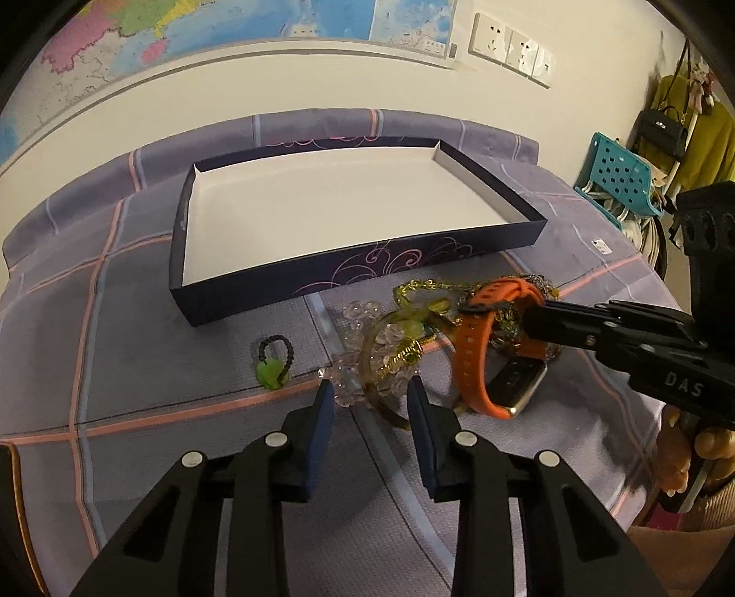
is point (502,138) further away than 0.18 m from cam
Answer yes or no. yes
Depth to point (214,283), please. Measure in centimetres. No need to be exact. 13
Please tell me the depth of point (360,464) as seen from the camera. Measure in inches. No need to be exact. 4
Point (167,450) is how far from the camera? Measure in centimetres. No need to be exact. 10
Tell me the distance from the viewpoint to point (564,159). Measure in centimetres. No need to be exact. 56
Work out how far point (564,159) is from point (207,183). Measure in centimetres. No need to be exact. 85
